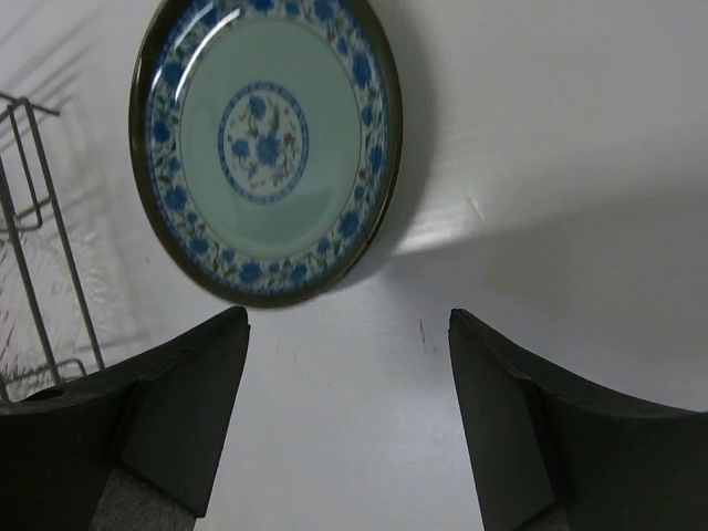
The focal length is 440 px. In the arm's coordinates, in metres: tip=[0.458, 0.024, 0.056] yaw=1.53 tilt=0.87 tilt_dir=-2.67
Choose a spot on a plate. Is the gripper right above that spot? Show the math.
Plate: at (267, 113)
Going straight down, the gripper lands at: (394, 297)
Error right in the picture ≈ -0.060 m
Error up in the picture ≈ 0.079 m
Picture right, in the arm's axes = (cos(yaw), sin(yaw)) = (cos(1.53), sin(1.53)) = (0.041, 0.999)
Picture up, in the arm's axes = (-sin(yaw), cos(yaw)) = (-0.999, 0.041)
Move = error right × picture right + error up × picture up = -0.060 × (0.041, 0.999) + 0.079 × (-0.999, 0.041) = (-0.081, -0.057) m
Goal = tip + move = (0.458, 0.024) + (-0.081, -0.057) = (0.377, -0.033) m
Length of the move = √((-0.081)² + (-0.057)²) = 0.099 m
Lined up (within 0.02 m)? 0.099 ≥ 0.02, so no
